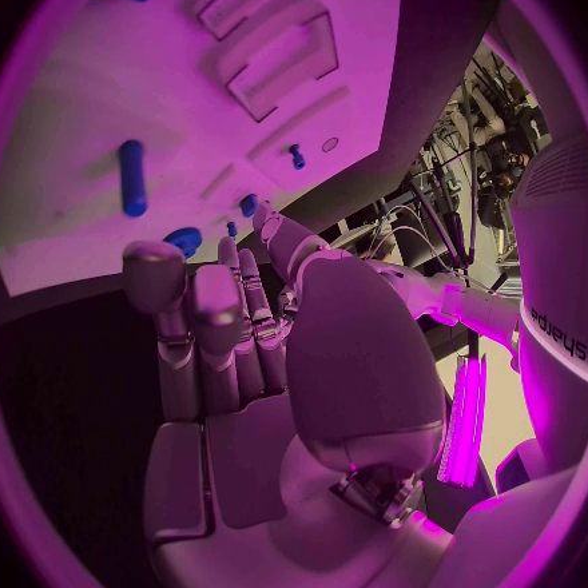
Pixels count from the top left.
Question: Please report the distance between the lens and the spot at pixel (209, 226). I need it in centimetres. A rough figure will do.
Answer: 24 centimetres.

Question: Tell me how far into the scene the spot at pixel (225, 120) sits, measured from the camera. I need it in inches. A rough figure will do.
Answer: 4 inches.

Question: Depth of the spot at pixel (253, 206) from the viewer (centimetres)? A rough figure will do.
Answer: 21 centimetres.

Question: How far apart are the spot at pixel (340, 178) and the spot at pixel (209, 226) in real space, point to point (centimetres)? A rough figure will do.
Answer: 25 centimetres.

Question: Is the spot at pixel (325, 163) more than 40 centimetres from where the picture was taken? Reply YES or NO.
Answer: NO.

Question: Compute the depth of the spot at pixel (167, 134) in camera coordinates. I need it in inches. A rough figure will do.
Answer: 3 inches.

